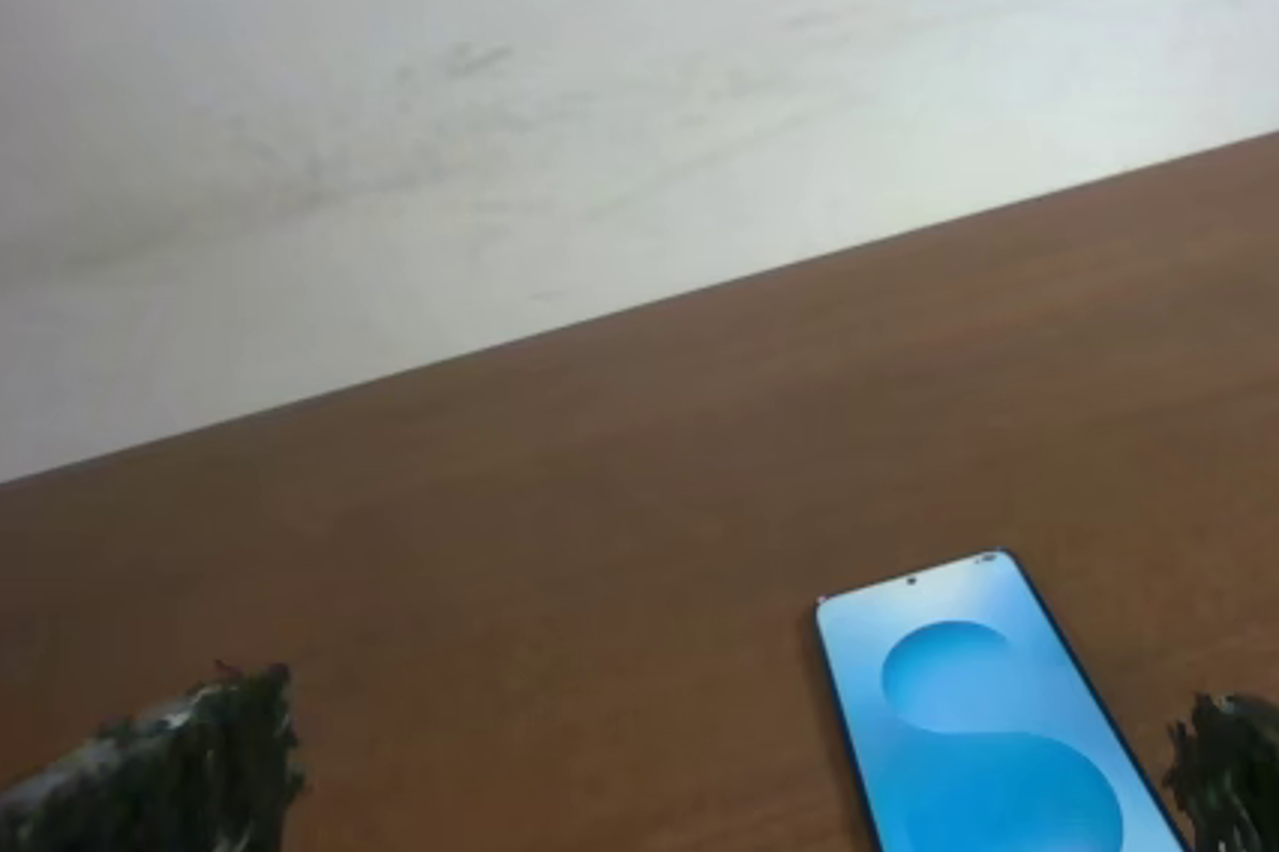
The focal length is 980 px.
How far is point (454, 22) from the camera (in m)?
0.55
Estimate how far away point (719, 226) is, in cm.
62.4
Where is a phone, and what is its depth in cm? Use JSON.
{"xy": [1025, 826], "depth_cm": 26.3}
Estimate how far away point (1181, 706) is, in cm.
28.8
